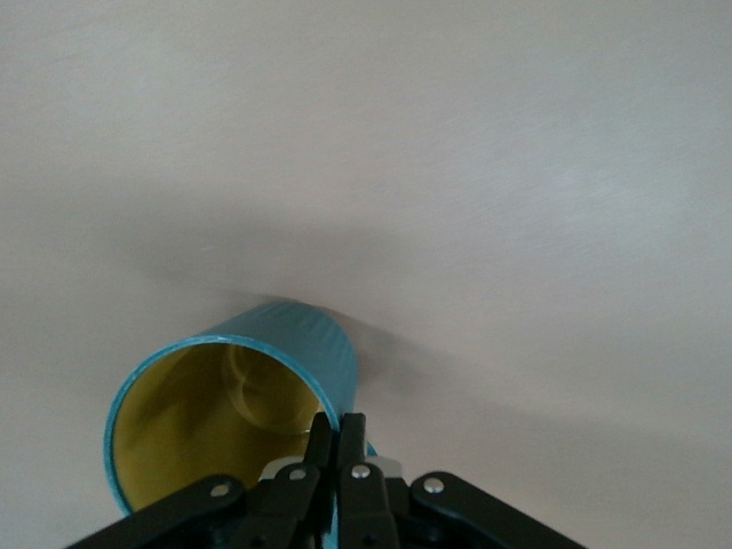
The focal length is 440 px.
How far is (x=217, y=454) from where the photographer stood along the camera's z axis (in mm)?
204

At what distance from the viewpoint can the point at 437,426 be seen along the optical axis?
10.04 inches

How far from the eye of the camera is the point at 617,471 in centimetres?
25.3

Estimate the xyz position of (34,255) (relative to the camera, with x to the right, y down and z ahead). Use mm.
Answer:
(-193, -12, 253)

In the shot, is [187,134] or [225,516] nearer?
[225,516]

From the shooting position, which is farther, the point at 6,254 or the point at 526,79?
the point at 6,254

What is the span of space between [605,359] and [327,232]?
0.168 metres

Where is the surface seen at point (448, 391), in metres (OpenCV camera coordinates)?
(0.045, 0.066, 0.251)

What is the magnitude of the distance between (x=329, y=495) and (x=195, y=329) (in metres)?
0.156

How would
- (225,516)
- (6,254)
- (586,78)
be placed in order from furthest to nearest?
1. (6,254)
2. (586,78)
3. (225,516)

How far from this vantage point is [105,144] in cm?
24.1

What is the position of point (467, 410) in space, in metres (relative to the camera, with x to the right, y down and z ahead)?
(0.056, 0.076, 0.252)

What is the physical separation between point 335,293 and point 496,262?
0.293 ft

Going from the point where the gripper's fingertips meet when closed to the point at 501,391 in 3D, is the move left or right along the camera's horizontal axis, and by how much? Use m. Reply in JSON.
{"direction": "right", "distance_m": 0.086}

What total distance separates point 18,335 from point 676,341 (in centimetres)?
37.8

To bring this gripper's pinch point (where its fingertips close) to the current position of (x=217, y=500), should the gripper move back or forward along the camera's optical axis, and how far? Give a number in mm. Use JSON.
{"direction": "back", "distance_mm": 59}

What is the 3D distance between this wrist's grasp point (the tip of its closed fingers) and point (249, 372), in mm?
88

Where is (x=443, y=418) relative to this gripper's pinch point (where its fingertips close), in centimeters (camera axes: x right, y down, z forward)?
(5.3, 2.2, 9.0)

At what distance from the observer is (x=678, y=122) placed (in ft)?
0.729

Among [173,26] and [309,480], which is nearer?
[309,480]

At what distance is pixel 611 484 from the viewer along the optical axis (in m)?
0.254

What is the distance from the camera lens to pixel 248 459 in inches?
8.39

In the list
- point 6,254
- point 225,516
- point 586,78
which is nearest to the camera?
point 225,516

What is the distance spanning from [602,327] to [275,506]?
206 mm

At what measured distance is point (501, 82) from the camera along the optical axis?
0.224m

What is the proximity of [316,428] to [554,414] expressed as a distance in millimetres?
162

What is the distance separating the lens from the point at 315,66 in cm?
22.9
